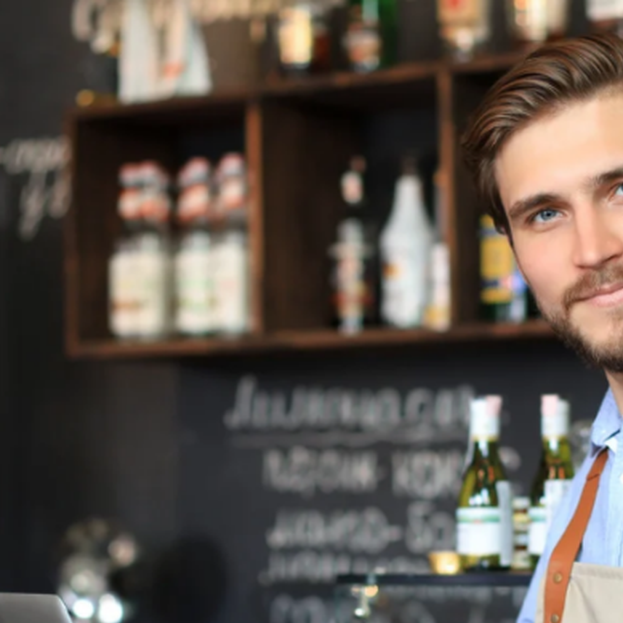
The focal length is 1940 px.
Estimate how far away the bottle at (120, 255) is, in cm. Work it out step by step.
Endpoints: (124, 165), (123, 338)
Actual size ≈ 33.1 cm
Size in pixels = sqrt((124 - 123)^2 + (338 - 165)^2) = 173 px
Distance from the camera = focal length * actual size / size in pixels = 1940 * 33.1 / 173 = 371.2 cm
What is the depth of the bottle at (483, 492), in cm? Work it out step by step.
Endpoints: (484, 396), (483, 568)
Actual size ≈ 21.7 cm
Size in pixels = sqrt((484 - 483)^2 + (568 - 396)^2) = 172 px
Distance from the camera = focal length * actual size / size in pixels = 1940 * 21.7 / 172 = 244.8 cm
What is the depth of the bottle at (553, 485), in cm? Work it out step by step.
Endpoints: (557, 394), (538, 557)
Actual size ≈ 20.4 cm
Size in pixels = sqrt((557 - 538)^2 + (557 - 394)^2) = 164 px
Distance from the camera = focal length * actual size / size in pixels = 1940 * 20.4 / 164 = 241.3 cm
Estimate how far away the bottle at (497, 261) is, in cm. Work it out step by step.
Endpoints: (491, 217), (493, 321)
Actual size ≈ 17.8 cm
Size in pixels = sqrt((493 - 491)^2 + (321 - 217)^2) = 104 px
Distance from the camera = focal length * actual size / size in pixels = 1940 * 17.8 / 104 = 332.0 cm
